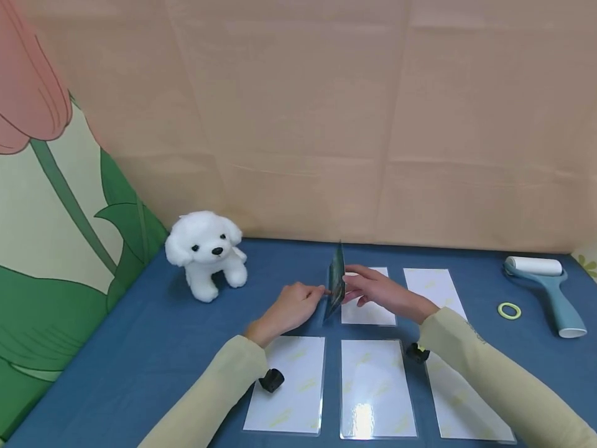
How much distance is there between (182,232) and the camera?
53.0 cm

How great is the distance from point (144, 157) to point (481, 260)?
2.524 ft

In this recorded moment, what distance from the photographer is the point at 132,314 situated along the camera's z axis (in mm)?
605

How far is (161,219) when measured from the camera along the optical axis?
731 mm

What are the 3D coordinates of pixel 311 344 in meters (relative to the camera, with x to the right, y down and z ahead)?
(0.024, 0.235, 0.523)

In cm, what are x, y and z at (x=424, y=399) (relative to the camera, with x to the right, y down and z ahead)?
(19.2, 29.9, 43.1)

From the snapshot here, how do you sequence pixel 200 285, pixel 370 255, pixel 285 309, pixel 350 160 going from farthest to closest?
pixel 370 255 → pixel 200 285 → pixel 350 160 → pixel 285 309

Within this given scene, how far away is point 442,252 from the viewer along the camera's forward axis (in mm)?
686

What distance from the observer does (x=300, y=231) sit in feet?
2.281

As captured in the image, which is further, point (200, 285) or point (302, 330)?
point (200, 285)

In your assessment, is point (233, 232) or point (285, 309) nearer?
point (285, 309)

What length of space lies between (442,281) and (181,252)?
1.726 ft

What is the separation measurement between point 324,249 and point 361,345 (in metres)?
0.272

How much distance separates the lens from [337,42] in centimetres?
42.0

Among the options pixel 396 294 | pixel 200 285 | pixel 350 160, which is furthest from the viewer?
pixel 200 285

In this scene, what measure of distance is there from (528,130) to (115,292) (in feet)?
2.706

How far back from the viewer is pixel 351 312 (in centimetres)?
57.1

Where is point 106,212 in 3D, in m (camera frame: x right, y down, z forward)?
(-0.341, -0.024, 0.585)

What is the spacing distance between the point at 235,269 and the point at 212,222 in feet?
0.451

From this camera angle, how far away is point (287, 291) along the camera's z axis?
1.749 feet

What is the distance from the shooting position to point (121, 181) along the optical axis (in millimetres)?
615

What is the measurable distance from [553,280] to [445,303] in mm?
236

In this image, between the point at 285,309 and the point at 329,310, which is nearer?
the point at 285,309
